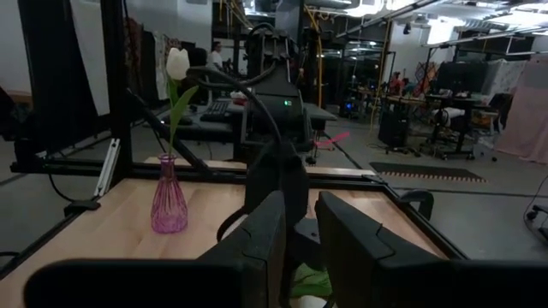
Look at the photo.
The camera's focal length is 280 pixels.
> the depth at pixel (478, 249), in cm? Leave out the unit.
198.2
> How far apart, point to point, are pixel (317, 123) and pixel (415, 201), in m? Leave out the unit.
0.546
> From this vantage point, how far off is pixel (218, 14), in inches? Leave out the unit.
196.1
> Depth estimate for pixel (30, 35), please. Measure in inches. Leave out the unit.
96.0
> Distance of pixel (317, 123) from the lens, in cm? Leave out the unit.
115.2
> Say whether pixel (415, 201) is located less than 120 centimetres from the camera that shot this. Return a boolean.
true
